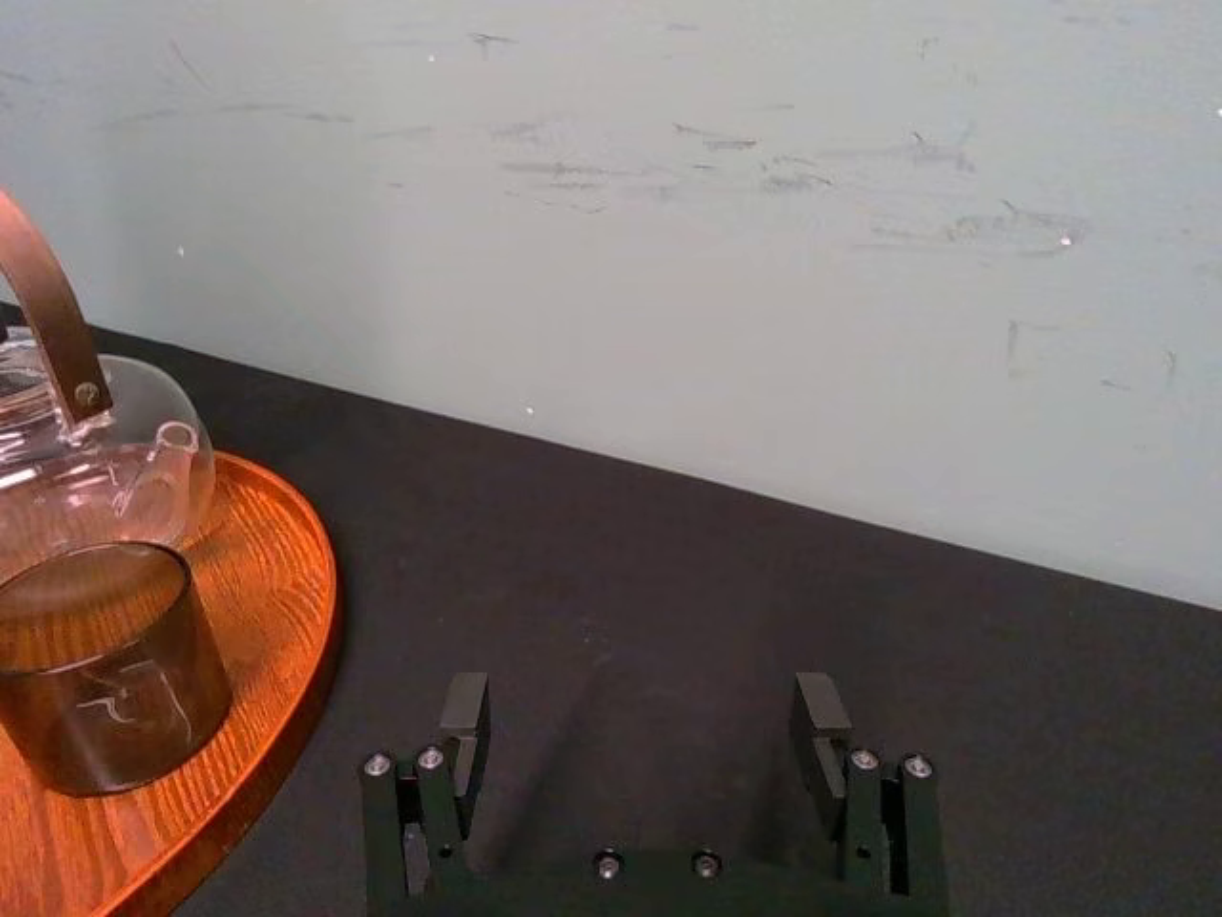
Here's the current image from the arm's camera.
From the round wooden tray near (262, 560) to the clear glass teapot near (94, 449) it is 8.7 cm.
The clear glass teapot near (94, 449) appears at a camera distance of 30.8 cm.
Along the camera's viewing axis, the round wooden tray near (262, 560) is 36.0 cm out.
